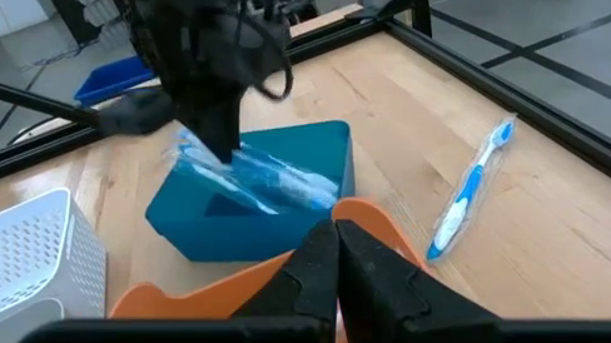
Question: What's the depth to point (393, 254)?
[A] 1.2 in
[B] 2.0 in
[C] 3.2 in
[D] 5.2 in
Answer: [C] 3.2 in

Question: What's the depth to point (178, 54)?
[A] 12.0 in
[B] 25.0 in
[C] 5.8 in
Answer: [A] 12.0 in

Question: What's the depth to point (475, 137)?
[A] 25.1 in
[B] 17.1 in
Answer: [B] 17.1 in

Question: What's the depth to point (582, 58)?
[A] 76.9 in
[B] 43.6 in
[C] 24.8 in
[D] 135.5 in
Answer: [A] 76.9 in

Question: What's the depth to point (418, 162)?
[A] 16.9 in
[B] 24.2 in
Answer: [A] 16.9 in

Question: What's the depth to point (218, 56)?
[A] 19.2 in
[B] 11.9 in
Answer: [B] 11.9 in

